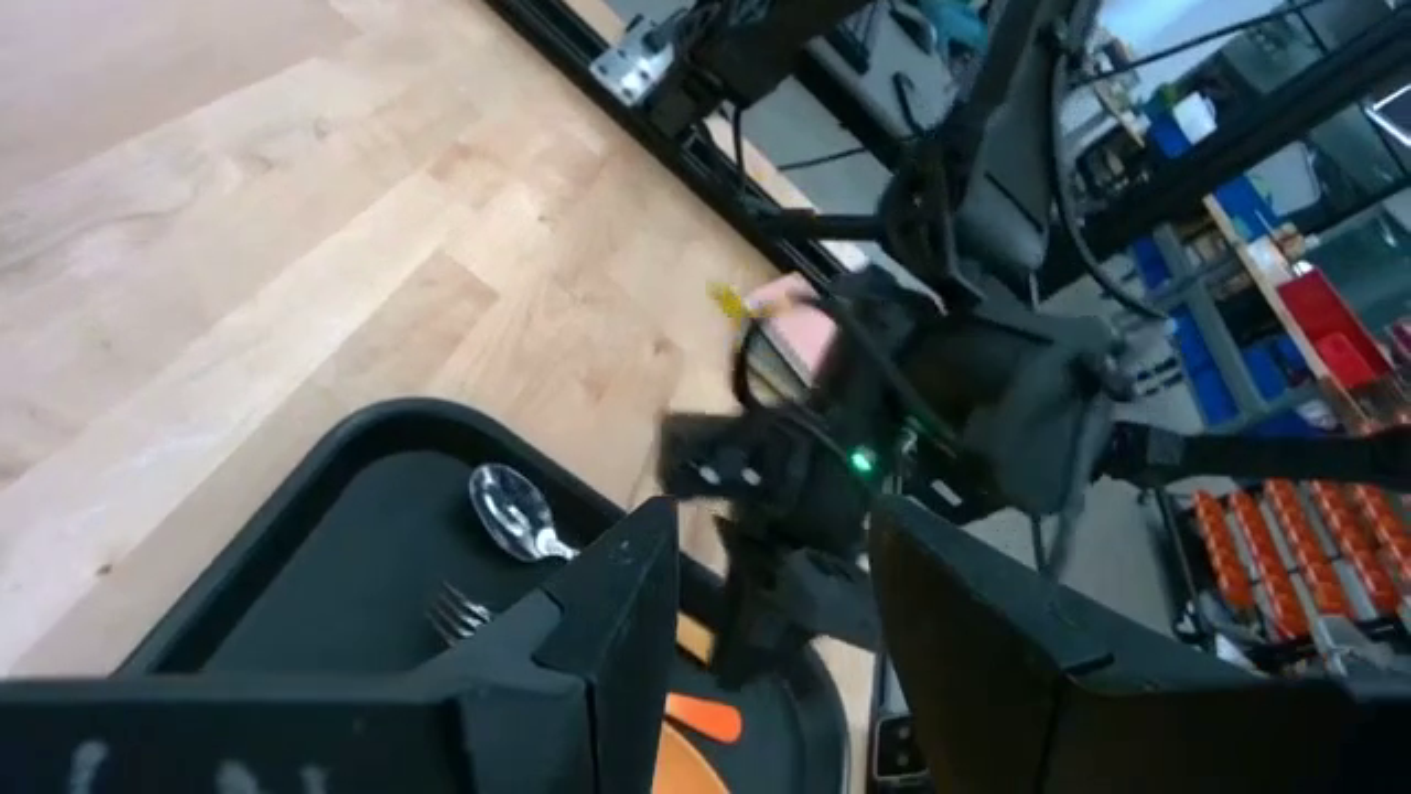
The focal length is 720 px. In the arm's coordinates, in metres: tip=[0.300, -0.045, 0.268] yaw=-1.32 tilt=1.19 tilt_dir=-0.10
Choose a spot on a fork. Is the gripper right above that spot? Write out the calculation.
Fork: pixel (457, 616)
Spot straight below the gripper: below the image
Gap right in the image ≈ 0.048 m
Gap up in the image ≈ 0.092 m
Image right, in the arm's axes = (cos(yaw), sin(yaw)) = (cos(-1.32), sin(-1.32)) = (0.248, -0.969)
Image up, in the arm's axes = (-sin(yaw), cos(yaw)) = (0.969, 0.248)
Move = gap right * image right + gap up * image up = 0.048 * (0.248, -0.969) + 0.092 * (0.969, 0.248) = (0.101, -0.024) m
Target = tip + move = (0.300, -0.045) + (0.101, -0.024) = (0.401, -0.069) m
Distance to move = sqrt(0.101^2 + (-0.024)^2) = 0.104 m
Lined up (within 0.02 m)? 0.104 >= 0.02, so no
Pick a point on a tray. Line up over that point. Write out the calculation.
Tray: pixel (305, 603)
Spot straight below the gripper: below the image
Gap right in the image ≈ -0.018 m
Gap up in the image ≈ 0.079 m
Image right, in the arm's axes = (cos(yaw), sin(yaw)) = (cos(-1.32), sin(-1.32)) = (0.248, -0.969)
Image up, in the arm's axes = (-sin(yaw), cos(yaw)) = (0.969, 0.248)
Move = gap right * image right + gap up * image up = -0.018 * (0.248, -0.969) + 0.079 * (0.969, 0.248) = (0.072, 0.037) m
Target = tip + move = (0.300, -0.045) + (0.072, 0.037) = (0.372, -0.008) m
Distance to move = sqrt(0.072^2 + 0.037^2) = 0.081 m
Lined up before the move (within 0.02 m)? 0.081 >= 0.02, so no
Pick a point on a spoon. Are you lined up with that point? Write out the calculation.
Spoon: pixel (508, 499)
Spot straight below the gripper: below the image
Gap right in the image ≈ 0.056 m
Gap up in the image ≈ 0.156 m
Image right, in the arm's axes = (cos(yaw), sin(yaw)) = (cos(-1.32), sin(-1.32)) = (0.248, -0.969)
Image up, in the arm's axes = (-sin(yaw), cos(yaw)) = (0.969, 0.248)
Move = gap right * image right + gap up * image up = 0.056 * (0.248, -0.969) + 0.156 * (0.969, 0.248) = (0.165, -0.016) m
Target = tip + move = (0.300, -0.045) + (0.165, -0.016) = (0.465, -0.061) m
Distance to move = sqrt(0.165^2 + (-0.016)^2) = 0.166 m
Lined up (within 0.02 m)? 0.166 >= 0.02, so no
